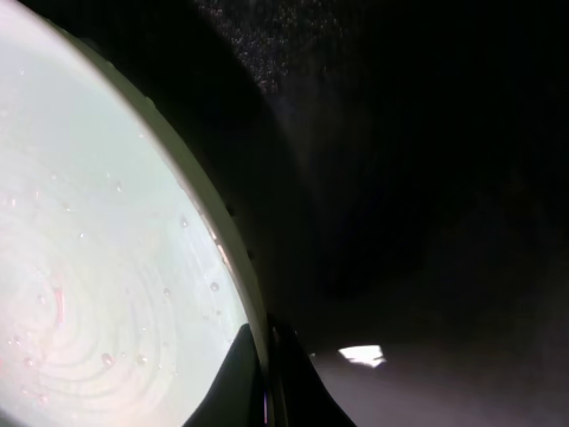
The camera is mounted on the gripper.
Range to the plate at column 24, row 237? -> 116 millimetres
Range to the point at column 168, row 269? -> 102 millimetres
Range to the point at column 126, row 208? -> 99 millimetres
Range to the point at column 151, row 350? -> 116 millimetres
Range to the point at column 53, row 390? -> 141 millimetres
